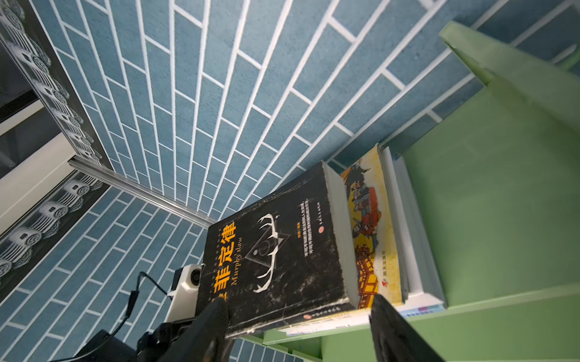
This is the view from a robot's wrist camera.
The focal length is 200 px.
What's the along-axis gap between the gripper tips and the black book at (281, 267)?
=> 9.6 centimetres
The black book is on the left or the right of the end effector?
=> Left
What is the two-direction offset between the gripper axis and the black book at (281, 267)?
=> Left: 1.4 centimetres, then down: 7.9 centimetres
